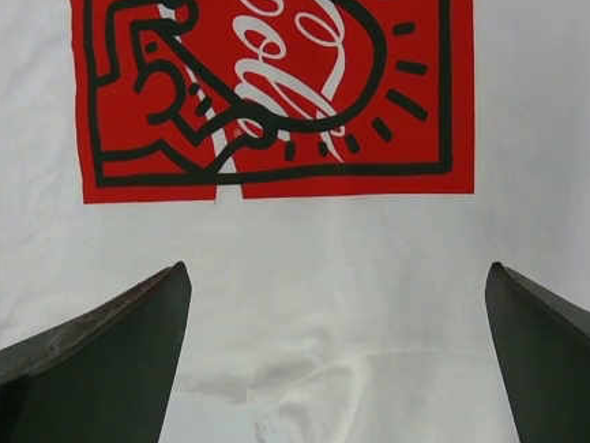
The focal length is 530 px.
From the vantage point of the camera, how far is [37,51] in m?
0.372

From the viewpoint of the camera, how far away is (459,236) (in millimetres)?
270

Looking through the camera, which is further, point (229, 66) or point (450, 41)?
point (229, 66)

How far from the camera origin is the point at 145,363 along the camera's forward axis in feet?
0.395

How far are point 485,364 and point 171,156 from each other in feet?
0.722

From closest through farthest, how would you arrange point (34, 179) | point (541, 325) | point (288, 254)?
point (541, 325) → point (288, 254) → point (34, 179)

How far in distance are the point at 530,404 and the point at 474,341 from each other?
16.8cm

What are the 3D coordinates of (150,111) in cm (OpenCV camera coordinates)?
(-9.0, -6.9, 33.9)

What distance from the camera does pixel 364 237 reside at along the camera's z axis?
0.291 m

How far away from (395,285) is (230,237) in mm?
104

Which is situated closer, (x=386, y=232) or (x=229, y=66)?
(x=386, y=232)

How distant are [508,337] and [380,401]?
0.186m

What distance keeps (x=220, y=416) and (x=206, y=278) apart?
0.088 m

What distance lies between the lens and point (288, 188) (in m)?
0.307

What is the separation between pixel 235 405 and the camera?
1.106ft

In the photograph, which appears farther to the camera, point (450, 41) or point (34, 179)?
point (34, 179)

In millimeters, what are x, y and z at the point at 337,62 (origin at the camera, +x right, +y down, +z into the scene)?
(23, -87, 288)

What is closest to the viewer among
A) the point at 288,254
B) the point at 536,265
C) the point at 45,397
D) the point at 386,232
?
the point at 45,397

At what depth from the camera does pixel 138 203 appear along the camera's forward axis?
0.350 m

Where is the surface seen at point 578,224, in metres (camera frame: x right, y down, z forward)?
(0.137, 0.001, 0.247)

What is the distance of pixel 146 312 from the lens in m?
0.121

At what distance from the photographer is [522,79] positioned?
25.0cm
